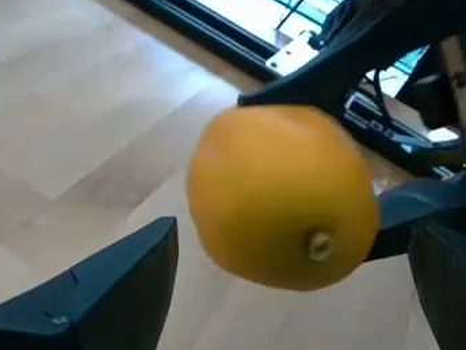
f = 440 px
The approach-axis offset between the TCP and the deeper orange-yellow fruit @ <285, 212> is 0.9 cm.
